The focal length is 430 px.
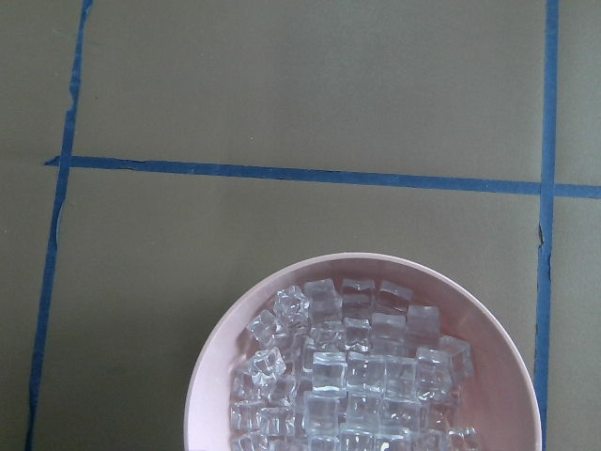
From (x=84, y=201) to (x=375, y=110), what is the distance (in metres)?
0.26

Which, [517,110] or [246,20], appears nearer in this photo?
[517,110]

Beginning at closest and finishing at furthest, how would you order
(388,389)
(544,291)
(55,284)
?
(388,389) → (544,291) → (55,284)

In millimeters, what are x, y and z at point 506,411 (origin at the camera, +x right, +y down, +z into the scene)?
(126, 115, 265)

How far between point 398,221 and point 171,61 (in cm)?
24.1

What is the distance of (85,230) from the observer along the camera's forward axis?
37.3 cm

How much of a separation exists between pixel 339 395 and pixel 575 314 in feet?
0.65

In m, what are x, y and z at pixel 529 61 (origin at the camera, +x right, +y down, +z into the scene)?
(0.187, -0.134, 0.356)

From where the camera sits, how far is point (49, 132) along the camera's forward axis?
0.38 metres

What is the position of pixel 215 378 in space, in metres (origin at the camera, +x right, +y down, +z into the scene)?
(-0.056, 0.100, 0.282)

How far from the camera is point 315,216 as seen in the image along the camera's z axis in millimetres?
359

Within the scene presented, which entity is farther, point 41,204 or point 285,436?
point 41,204

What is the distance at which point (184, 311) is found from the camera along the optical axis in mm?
360

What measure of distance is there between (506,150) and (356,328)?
0.19 meters

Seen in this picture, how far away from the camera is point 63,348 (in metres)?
0.36

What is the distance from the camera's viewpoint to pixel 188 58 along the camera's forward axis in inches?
14.98

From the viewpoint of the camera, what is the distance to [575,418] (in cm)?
32.9

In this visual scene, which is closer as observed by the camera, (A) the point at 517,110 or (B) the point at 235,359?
(B) the point at 235,359

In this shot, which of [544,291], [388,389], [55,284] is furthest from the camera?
[55,284]

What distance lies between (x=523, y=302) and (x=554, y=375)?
0.195ft

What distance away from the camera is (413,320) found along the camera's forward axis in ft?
0.97

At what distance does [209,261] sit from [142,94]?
0.16 metres

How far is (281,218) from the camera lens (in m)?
0.36
